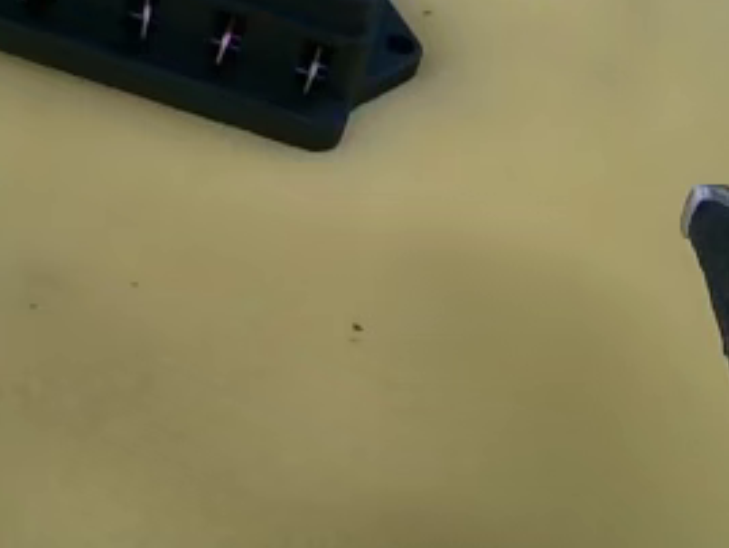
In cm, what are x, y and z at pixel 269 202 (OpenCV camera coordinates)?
(-1.4, -1.1, 16.0)

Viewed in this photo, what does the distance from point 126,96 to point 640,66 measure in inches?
3.47

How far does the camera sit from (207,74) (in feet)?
0.53

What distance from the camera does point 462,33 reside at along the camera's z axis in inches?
7.24

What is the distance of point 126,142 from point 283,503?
0.204ft

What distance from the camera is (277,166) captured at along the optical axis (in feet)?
0.54

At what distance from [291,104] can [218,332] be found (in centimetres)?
3.9

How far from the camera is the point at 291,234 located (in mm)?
157

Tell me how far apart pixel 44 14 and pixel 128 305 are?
52 mm

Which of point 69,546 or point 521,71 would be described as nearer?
point 69,546

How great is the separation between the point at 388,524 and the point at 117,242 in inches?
2.14

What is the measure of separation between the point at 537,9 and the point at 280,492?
0.10 m

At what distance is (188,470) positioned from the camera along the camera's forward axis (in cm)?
13.2

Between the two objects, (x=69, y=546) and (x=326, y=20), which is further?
(x=326, y=20)

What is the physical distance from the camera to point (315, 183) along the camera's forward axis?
16.3 cm

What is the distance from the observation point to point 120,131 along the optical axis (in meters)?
0.16

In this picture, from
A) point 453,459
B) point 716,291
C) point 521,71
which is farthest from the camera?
point 521,71

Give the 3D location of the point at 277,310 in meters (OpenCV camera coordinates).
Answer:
(-0.012, 0.005, 0.149)

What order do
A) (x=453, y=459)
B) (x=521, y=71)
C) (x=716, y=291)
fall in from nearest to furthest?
(x=716, y=291) < (x=453, y=459) < (x=521, y=71)

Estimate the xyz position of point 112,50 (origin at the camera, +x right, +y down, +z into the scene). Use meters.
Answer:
(-0.040, -0.035, 0.162)

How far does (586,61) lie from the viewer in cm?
18.5

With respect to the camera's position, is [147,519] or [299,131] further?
[299,131]

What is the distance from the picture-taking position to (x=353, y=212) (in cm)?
16.1
